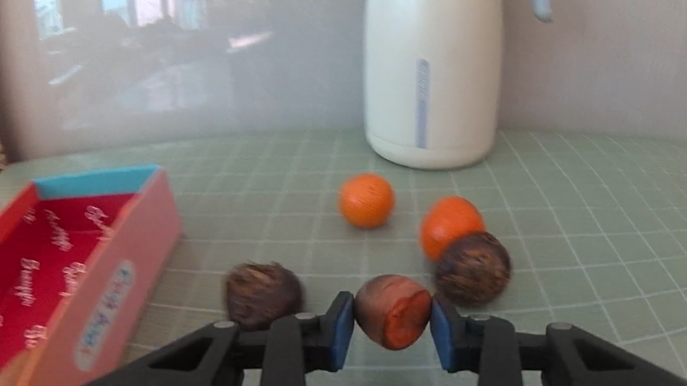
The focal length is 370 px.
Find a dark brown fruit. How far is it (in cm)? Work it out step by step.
Position in the image: (475, 269)
Opposite edges: (445, 250), (503, 289)
Span in the image = √((503 − 445)² + (289 − 250)²) = 70 px
Physical span ≈ 3.9 cm
Distance = focal length × physical span / span in the image = 370 × 3.9 / 70 = 20.6 cm
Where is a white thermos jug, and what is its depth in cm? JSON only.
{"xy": [433, 11], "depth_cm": 26.8}
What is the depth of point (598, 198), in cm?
30.2
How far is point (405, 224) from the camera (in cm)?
27.6
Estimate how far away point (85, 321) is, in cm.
13.5
